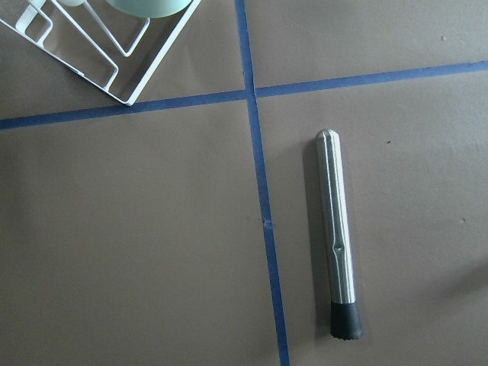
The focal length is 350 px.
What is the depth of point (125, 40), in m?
0.353
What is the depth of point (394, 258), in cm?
37.1
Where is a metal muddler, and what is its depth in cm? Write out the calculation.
Pixel: (346, 327)
Opposite edges: (330, 129), (347, 339)
Apparent size = sqrt((347 - 330)^2 + (339 - 129)^2) = 211 px
Physical size ≈ 20.8 cm
Distance from the camera = focal length * physical size / apparent size = 350 * 20.8 / 211 = 34.5 cm
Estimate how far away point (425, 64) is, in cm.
36.7
